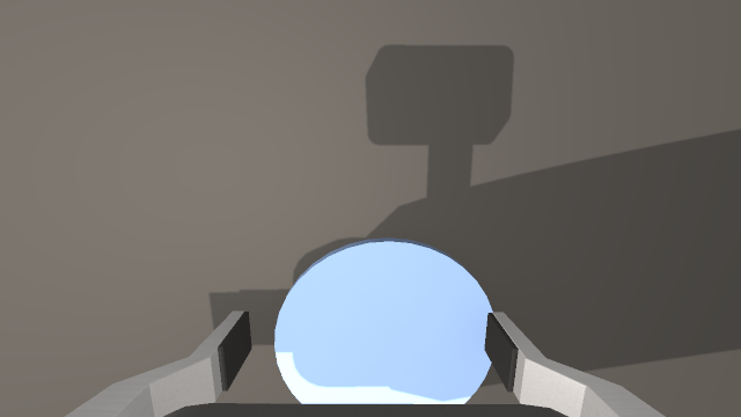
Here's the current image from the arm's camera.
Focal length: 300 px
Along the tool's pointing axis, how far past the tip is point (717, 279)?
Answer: 0.6 cm.
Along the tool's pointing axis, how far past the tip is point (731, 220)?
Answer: 0.5 cm.
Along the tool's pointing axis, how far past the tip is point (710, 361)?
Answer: 0.7 cm.
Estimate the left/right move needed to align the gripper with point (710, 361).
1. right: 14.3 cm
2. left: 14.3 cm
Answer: 1
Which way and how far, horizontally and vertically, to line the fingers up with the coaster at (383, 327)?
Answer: Right: 0.6 cm, then up: 0.2 cm.
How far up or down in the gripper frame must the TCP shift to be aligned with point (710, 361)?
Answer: Down: 2.0 cm.
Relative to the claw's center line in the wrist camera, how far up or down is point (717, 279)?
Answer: Up: 1.8 cm.
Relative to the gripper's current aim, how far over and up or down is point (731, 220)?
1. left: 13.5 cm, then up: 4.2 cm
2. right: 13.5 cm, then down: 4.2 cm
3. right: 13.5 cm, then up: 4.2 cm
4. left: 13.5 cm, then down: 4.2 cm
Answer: 3
